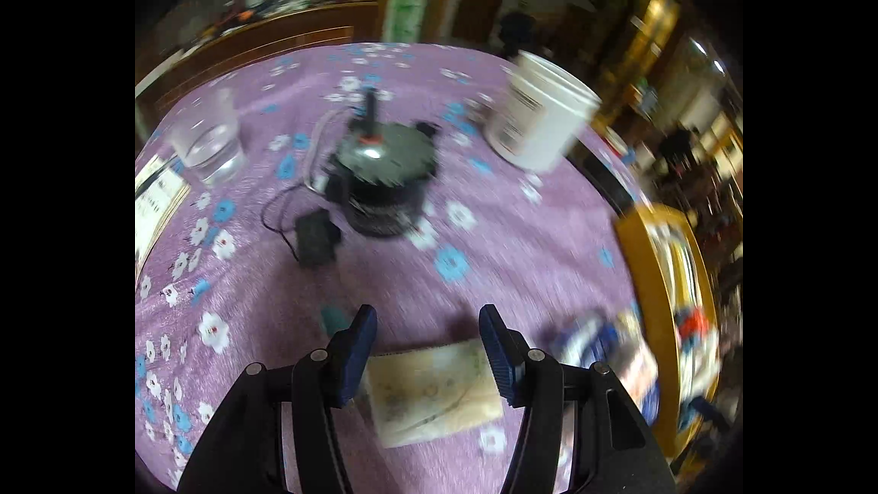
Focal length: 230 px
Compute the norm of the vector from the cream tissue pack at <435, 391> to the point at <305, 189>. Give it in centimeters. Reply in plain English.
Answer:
approx 15.9 centimetres
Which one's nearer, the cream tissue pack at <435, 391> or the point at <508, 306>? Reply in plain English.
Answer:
That's the cream tissue pack at <435, 391>.
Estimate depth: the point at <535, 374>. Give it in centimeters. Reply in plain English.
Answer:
6.5 centimetres.
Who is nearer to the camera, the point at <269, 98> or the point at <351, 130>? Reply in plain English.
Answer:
Looks like the point at <351, 130>.
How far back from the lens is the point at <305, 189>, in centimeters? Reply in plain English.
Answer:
Depth: 15.7 centimetres.
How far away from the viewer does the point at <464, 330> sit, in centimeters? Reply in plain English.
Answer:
Roughly 13.4 centimetres from the viewpoint.
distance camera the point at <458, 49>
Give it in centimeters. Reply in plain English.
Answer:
Depth: 40.4 centimetres.
